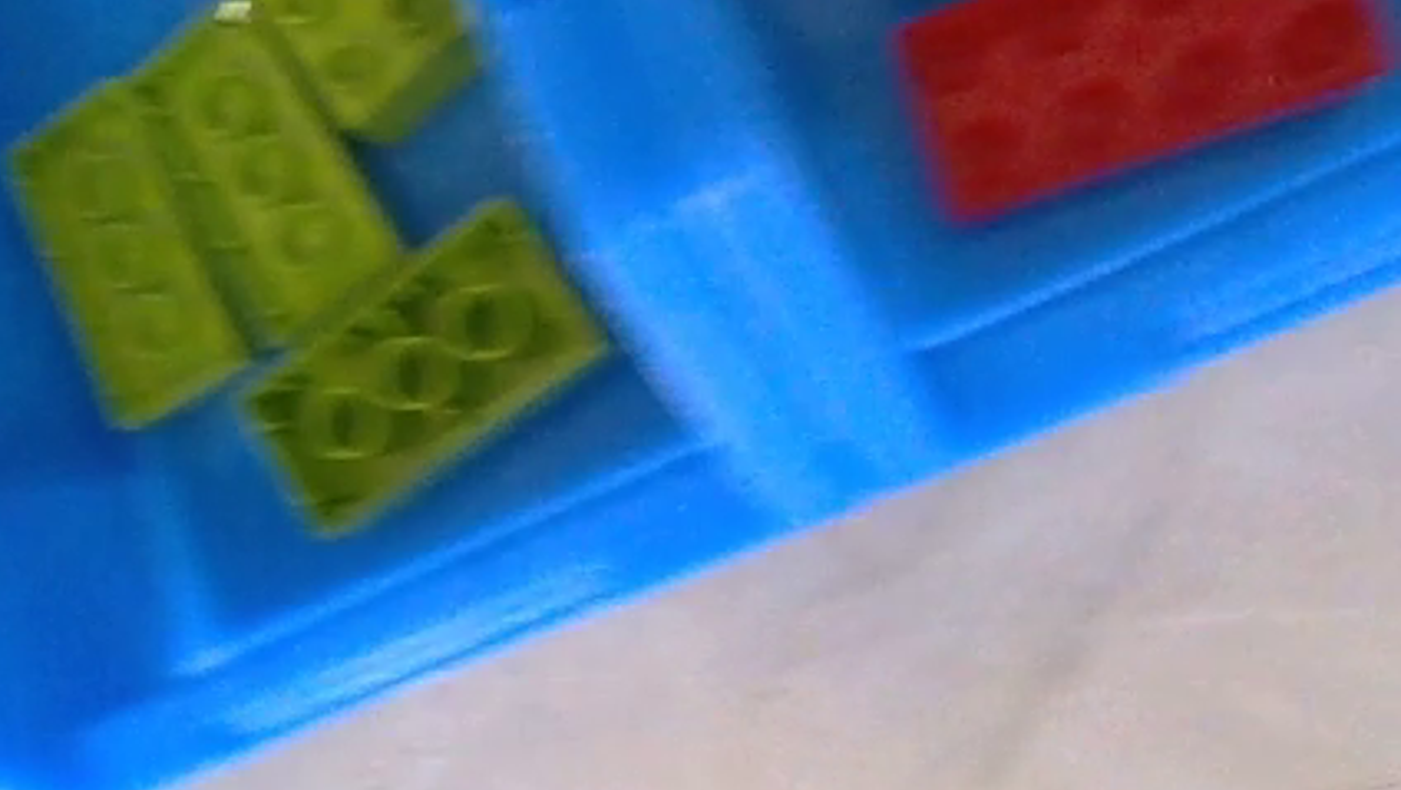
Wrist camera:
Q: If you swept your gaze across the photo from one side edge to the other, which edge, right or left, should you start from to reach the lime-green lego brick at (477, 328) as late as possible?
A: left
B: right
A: B
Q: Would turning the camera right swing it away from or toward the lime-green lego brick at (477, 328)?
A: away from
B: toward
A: A
